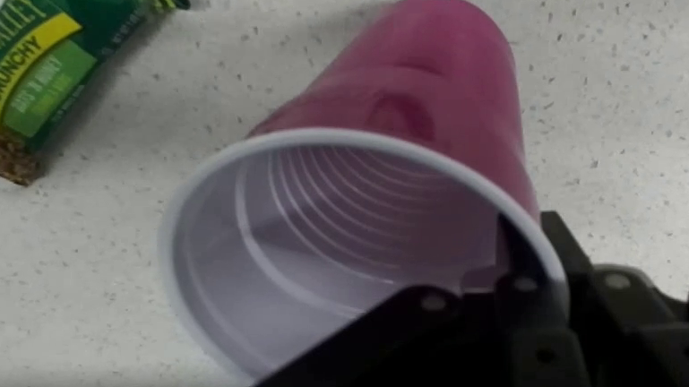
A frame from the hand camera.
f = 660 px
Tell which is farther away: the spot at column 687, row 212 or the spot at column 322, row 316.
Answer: Of the pair the spot at column 687, row 212 and the spot at column 322, row 316, the one farther out is the spot at column 687, row 212.
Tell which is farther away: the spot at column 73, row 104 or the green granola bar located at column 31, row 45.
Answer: Of the pair the spot at column 73, row 104 and the green granola bar located at column 31, row 45, the one farther out is the spot at column 73, row 104.
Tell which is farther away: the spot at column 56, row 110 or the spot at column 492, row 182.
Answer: Of the pair the spot at column 56, row 110 and the spot at column 492, row 182, the one farther out is the spot at column 56, row 110.
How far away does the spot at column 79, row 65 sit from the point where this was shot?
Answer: Measured from the camera, the spot at column 79, row 65 is 0.253 meters away.
